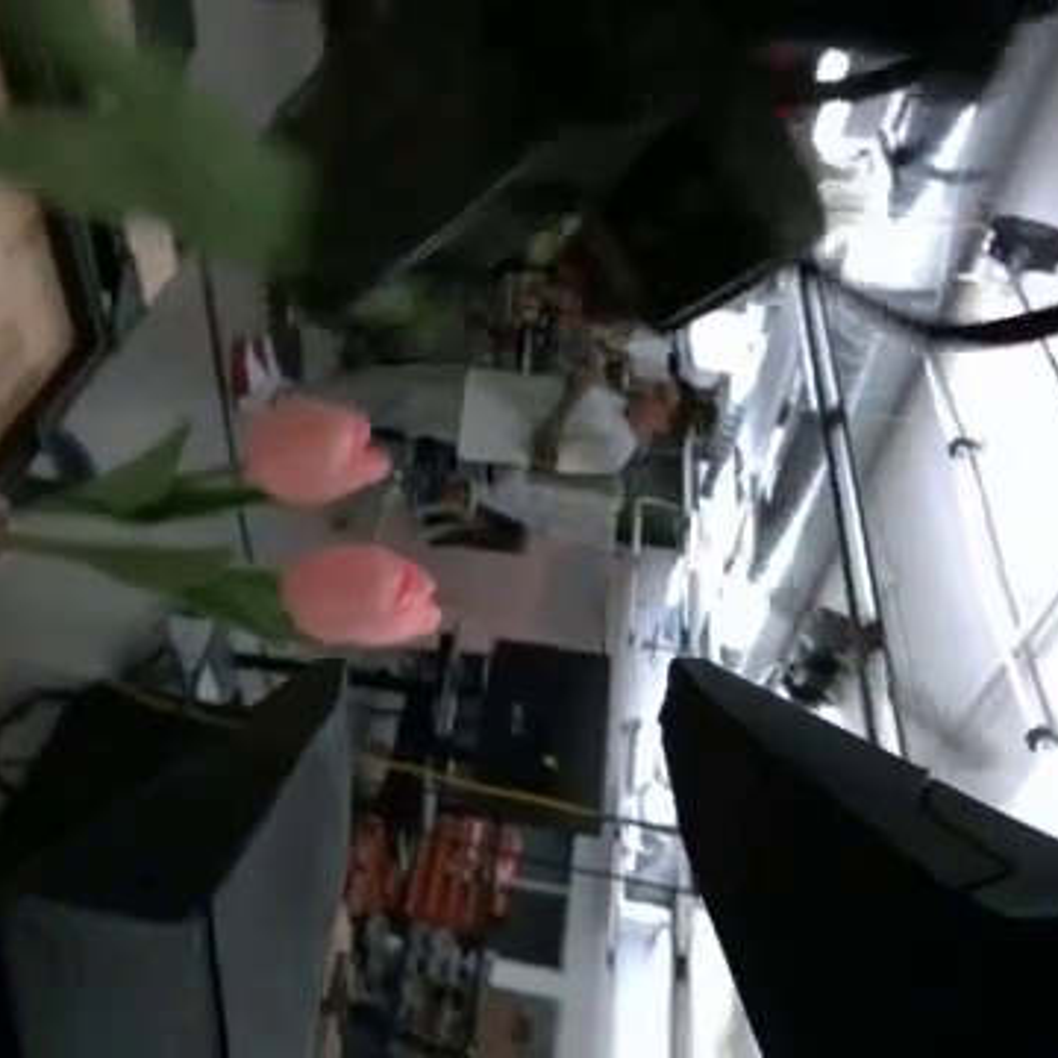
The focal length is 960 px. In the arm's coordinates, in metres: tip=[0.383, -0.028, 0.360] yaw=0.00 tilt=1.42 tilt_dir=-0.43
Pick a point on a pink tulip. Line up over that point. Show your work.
Pink tulip: pixel (354, 589)
Where the gripper would land: left of the image
Offset right in the image ~ 0.140 m
Offset up in the image ~ -0.148 m
Image right, in the arm's axes = (cos(yaw), sin(yaw)) = (cos(0.00), sin(0.00)) = (1.000, 0.000)
Image up, in the arm's axes = (-sin(yaw), cos(yaw)) = (0.000, 1.000)
Move = offset right * image right + offset up * image up = 0.140 * (1.000, 0.000) + (-0.148) * (0.000, 1.000) = (0.140, -0.148) m
Target = tip + move = (0.383, -0.028) + (0.140, -0.148) = (0.523, -0.176) m
Length of the move = sqrt(0.140**2 + (-0.148)**2) = 0.204 m
Already lined up (within 0.02 m)? 0.204 >= 0.02, so no
